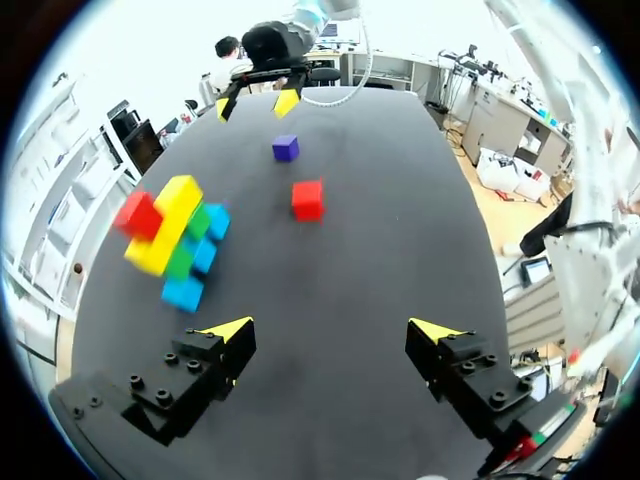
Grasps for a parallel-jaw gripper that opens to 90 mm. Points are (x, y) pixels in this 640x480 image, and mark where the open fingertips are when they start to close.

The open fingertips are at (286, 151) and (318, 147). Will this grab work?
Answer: No

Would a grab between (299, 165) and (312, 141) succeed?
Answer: No

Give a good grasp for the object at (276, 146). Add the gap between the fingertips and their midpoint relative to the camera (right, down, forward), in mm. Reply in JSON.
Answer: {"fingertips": [[271, 155], [303, 150]], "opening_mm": 52, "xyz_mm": [-66, -144, 302]}

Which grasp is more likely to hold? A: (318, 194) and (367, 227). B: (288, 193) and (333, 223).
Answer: B

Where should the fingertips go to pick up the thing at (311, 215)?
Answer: [[287, 208], [332, 204]]

